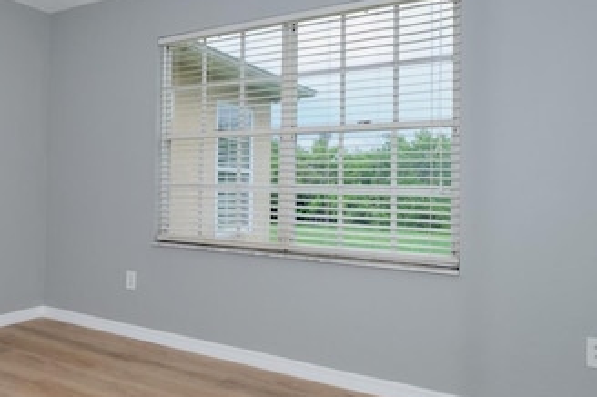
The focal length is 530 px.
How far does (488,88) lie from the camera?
278 cm

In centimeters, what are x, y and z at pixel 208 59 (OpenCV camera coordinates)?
(-62, -94, 355)

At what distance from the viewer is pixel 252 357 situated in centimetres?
328

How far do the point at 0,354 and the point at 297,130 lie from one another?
2.31 meters

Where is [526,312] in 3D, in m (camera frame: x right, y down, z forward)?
(1.00, 0.52, 2.71)

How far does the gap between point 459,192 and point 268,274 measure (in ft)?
3.76

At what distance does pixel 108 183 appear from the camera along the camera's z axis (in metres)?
3.78

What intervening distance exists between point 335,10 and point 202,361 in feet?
7.33

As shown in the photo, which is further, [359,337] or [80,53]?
[80,53]

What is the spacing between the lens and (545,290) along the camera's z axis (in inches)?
106

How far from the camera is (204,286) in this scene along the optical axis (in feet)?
11.3

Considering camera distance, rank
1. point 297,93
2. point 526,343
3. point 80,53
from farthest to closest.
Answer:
1. point 80,53
2. point 297,93
3. point 526,343

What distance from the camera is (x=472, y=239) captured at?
2.81 metres

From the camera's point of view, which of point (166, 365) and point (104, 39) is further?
point (104, 39)

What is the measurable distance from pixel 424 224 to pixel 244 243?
1072 millimetres

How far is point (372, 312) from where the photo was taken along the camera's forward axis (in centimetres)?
299

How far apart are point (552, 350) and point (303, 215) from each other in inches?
52.8

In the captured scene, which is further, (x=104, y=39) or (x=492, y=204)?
(x=104, y=39)

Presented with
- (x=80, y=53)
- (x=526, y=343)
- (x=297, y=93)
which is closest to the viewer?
(x=526, y=343)

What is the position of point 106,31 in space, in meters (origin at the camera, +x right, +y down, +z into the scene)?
(-1.45, -1.26, 3.81)

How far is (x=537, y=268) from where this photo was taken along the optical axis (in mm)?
2692

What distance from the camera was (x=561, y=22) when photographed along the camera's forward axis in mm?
2662

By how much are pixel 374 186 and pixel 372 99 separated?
1.56 ft
